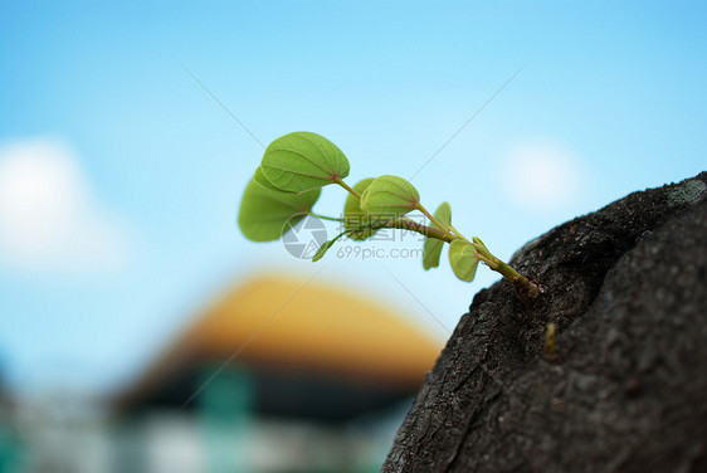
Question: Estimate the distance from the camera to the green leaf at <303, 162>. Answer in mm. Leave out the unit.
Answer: 268

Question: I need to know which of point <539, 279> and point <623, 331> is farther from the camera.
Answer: point <539, 279>

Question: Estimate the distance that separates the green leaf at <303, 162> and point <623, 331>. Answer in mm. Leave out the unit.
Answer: 124

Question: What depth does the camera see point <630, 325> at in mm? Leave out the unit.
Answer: 206

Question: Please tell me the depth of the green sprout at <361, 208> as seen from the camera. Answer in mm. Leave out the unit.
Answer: 250

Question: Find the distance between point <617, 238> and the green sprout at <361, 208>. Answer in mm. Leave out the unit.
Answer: 97

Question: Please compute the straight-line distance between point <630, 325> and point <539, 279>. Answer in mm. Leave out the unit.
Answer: 68

